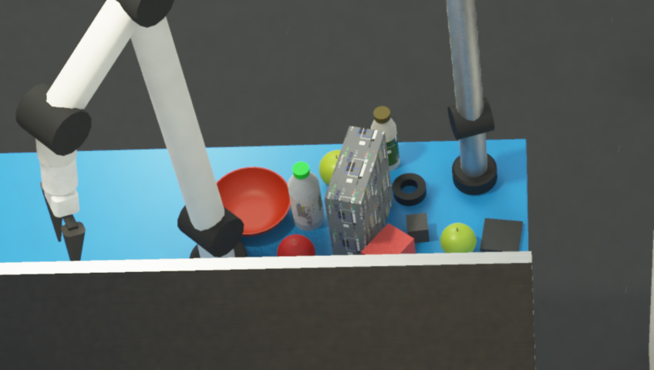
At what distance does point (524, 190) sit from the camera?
13.139 ft

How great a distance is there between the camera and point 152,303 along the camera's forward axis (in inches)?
130.08

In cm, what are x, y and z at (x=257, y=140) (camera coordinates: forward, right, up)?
(508.6, -16.0, 10.2)

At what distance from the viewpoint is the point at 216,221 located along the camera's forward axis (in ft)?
12.489

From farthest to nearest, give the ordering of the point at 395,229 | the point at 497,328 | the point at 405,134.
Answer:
the point at 405,134 > the point at 395,229 > the point at 497,328

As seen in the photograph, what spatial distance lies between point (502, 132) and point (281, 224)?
115.0cm

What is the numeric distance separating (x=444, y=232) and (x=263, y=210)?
0.348m

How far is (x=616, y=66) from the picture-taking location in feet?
16.796

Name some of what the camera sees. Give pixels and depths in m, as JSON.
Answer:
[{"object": "box", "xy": [359, 191], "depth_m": 3.783}, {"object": "bottle", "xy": [305, 197], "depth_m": 3.916}]

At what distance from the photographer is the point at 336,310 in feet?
10.827

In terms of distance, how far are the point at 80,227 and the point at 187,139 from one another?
0.247 meters

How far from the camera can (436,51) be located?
17.055 feet

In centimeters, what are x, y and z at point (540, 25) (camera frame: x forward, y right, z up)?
(521.6, 50.1, 37.4)

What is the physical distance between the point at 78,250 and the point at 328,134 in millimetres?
1645

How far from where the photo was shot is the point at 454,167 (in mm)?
4006

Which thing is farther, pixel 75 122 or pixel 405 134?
pixel 405 134

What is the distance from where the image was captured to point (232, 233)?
3.842 metres

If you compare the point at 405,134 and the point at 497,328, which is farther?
the point at 405,134
